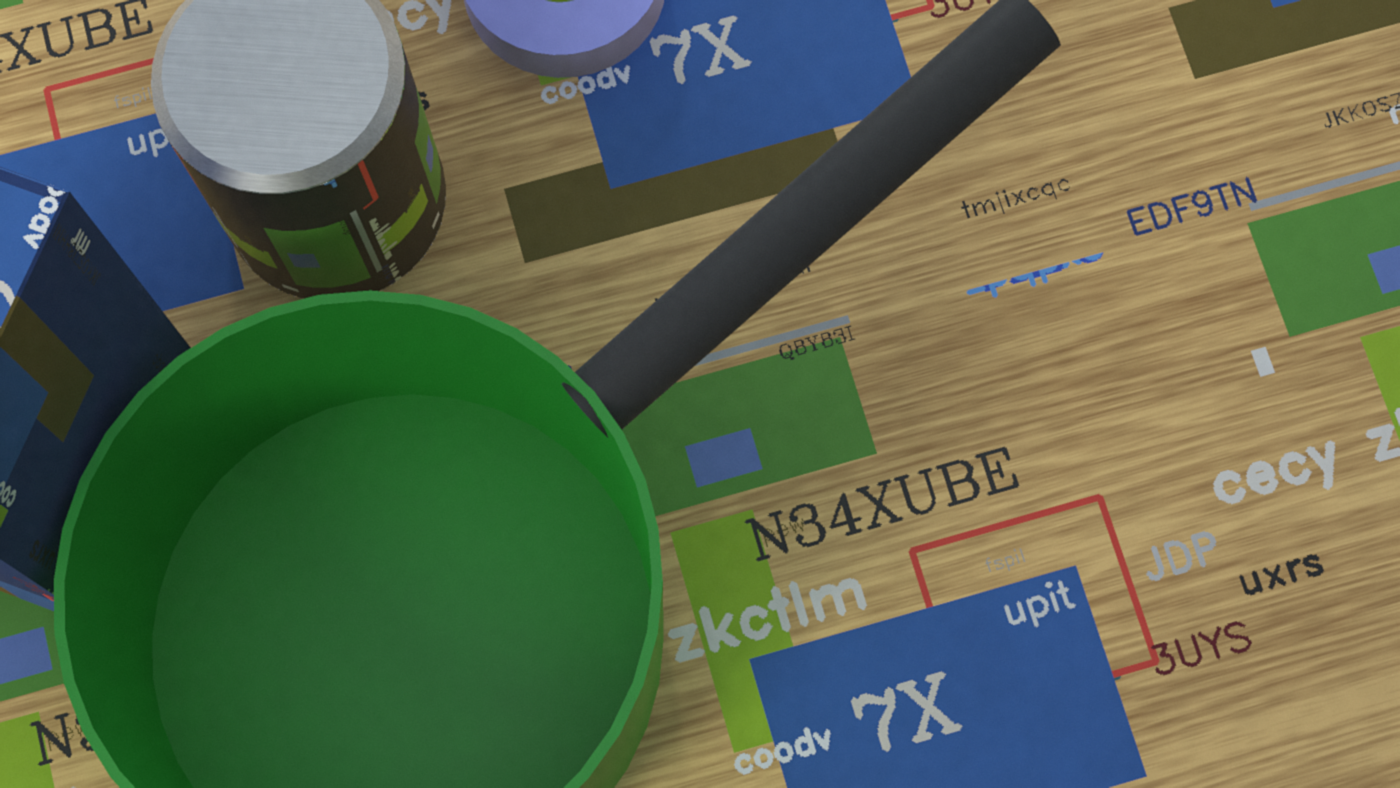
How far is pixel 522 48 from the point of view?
2.533ft

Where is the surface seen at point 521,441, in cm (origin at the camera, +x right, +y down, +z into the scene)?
(-5.8, 1.5, 75.1)

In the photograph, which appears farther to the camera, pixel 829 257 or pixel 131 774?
pixel 829 257

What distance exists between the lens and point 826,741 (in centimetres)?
72.8

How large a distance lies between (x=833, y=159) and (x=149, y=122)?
0.259 m

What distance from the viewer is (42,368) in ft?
2.003

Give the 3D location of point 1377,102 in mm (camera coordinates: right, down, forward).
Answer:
(228, -98, 783)

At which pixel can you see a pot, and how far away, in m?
(429, 510), 0.745 m

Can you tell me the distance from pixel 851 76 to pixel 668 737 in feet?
0.761

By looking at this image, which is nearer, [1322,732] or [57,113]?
[1322,732]

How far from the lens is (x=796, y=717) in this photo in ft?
2.394

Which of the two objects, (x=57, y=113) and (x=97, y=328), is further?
(x=57, y=113)

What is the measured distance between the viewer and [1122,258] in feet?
2.524

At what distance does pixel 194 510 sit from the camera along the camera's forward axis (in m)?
0.745

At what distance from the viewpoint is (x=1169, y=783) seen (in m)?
0.723

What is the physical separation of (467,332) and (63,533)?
0.420 ft

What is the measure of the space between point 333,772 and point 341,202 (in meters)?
0.179

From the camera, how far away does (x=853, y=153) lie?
660 millimetres
